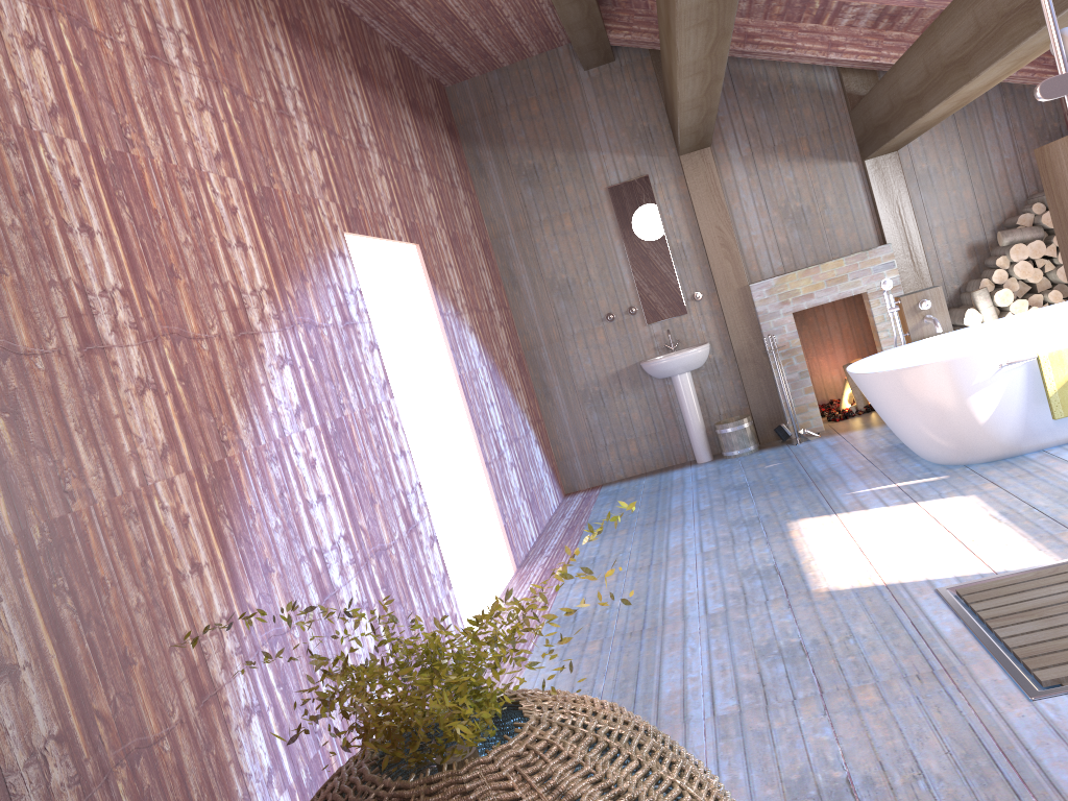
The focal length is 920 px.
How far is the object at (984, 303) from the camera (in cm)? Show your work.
Edges: (976, 290), (991, 322)
Actual size ≈ 26.6 cm
Size in pixels = √((991 - 976)² + (322 - 290)²) = 35 px
Distance = focal length × actual size / size in pixels = 920 × 26.6 / 35 = 699.2 cm
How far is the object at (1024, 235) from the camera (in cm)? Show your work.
Edges: (996, 238), (1045, 232)
Actual size ≈ 36.8 cm
Size in pixels = √((1045 - 996)² + (238 - 232)²) = 49 px
Distance = focal length × actual size / size in pixels = 920 × 36.8 / 49 = 690.9 cm
